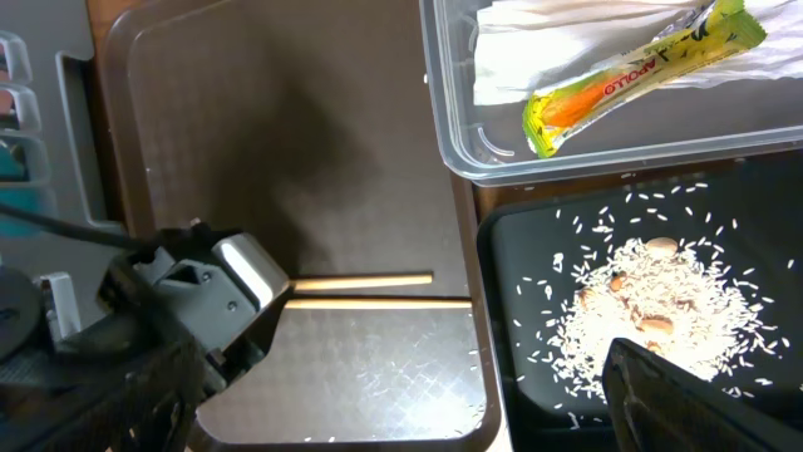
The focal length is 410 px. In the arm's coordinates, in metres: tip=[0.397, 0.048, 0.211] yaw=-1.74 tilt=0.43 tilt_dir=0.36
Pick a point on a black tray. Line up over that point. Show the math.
Black tray: at (750, 193)
Going straight down, the gripper lands at: (464, 256)
Gap right in the image ≈ 0.180 m
Gap up in the image ≈ 0.047 m
Image right, in the arm's axes = (cos(yaw), sin(yaw)) = (cos(-1.74), sin(-1.74)) = (-0.168, -0.986)
Image up, in the arm's axes = (-sin(yaw), cos(yaw)) = (0.986, -0.168)
Move = gap right * image right + gap up * image up = 0.180 * (-0.168, -0.986) + 0.047 * (0.986, -0.168) = (0.016, -0.185) m
Goal = tip + move = (0.397, 0.048) + (0.016, -0.185) = (0.413, -0.137) m
Distance to move = sqrt(0.016^2 + (-0.185)^2) = 0.186 m
Lined up already (within 0.02 m)? 0.186 >= 0.02, so no
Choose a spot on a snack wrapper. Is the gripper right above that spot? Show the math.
Snack wrapper: at (723, 32)
Going straight down, the gripper lands at: (464, 256)
Gap right in the image ≈ 0.144 m
Gap up in the image ≈ 0.136 m
Image right, in the arm's axes = (cos(yaw), sin(yaw)) = (cos(-1.74), sin(-1.74)) = (-0.168, -0.986)
Image up, in the arm's axes = (-sin(yaw), cos(yaw)) = (0.986, -0.168)
Move = gap right * image right + gap up * image up = 0.144 * (-0.168, -0.986) + 0.136 * (0.986, -0.168) = (0.110, -0.165) m
Goal = tip + move = (0.397, 0.048) + (0.110, -0.165) = (0.507, -0.117) m
Distance to move = sqrt(0.110^2 + (-0.165)^2) = 0.198 m
Lined up (within 0.02 m)? 0.198 >= 0.02, so no
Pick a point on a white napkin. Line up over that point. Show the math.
White napkin: at (545, 38)
Going straight down, the gripper lands at: (464, 256)
Gap right in the image ≈ 0.051 m
Gap up in the image ≈ 0.145 m
Image right, in the arm's axes = (cos(yaw), sin(yaw)) = (cos(-1.74), sin(-1.74)) = (-0.168, -0.986)
Image up, in the arm's axes = (-sin(yaw), cos(yaw)) = (0.986, -0.168)
Move = gap right * image right + gap up * image up = 0.051 * (-0.168, -0.986) + 0.145 * (0.986, -0.168) = (0.134, -0.075) m
Goal = tip + move = (0.397, 0.048) + (0.134, -0.075) = (0.531, -0.027) m
Distance to move = sqrt(0.134^2 + (-0.075)^2) = 0.154 m
Lined up already (within 0.02 m)? 0.154 >= 0.02, so no
